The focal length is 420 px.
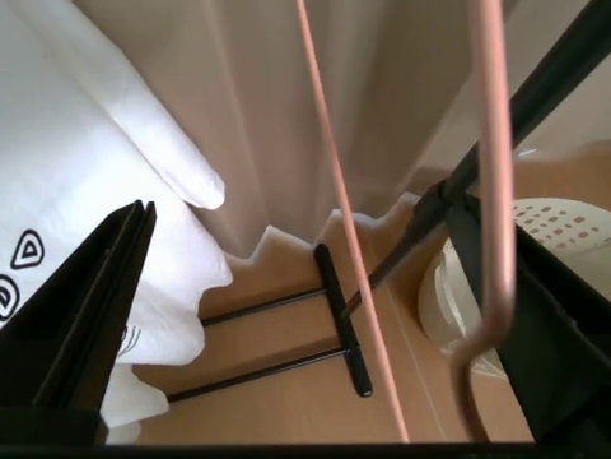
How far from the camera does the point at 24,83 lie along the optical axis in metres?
0.238

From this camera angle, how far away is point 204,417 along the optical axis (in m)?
1.036

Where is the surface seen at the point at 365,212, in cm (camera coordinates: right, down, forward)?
(16.9, -4.9, 119.5)

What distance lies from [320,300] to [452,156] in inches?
19.31

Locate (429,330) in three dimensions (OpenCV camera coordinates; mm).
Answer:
(301, 247, 1045)

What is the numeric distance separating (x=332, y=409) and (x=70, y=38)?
100.6cm

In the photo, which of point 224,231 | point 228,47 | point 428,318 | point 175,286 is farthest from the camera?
point 428,318

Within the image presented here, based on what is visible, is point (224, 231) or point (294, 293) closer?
point (224, 231)

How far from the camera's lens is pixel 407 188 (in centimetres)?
117.8

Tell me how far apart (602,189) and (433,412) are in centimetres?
81.7

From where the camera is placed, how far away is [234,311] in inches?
43.76

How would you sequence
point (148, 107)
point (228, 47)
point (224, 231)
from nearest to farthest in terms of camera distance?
point (148, 107) < point (228, 47) < point (224, 231)

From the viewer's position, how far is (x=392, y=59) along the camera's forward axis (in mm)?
621

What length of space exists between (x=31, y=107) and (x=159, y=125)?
0.122m

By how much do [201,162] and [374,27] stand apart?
0.295 m

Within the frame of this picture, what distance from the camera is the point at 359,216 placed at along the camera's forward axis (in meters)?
1.223

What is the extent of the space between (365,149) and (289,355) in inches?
22.04

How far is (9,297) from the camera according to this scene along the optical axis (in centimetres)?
29.5

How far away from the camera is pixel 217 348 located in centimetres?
108.8

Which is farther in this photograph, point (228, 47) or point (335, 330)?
point (335, 330)

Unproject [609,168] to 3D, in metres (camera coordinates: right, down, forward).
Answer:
(0.890, -0.178, 1.300)

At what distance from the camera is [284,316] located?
1.122m

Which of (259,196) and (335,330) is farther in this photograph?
(335,330)
